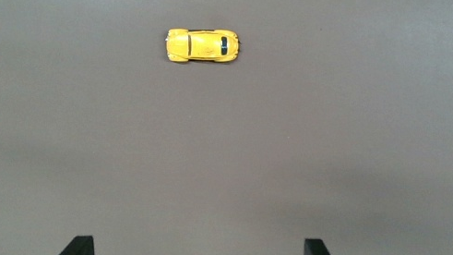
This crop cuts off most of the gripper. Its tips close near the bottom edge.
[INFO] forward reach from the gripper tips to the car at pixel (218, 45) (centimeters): 36.5
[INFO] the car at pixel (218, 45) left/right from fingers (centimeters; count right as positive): 0.4
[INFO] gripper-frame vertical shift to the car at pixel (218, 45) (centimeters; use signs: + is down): -11.9
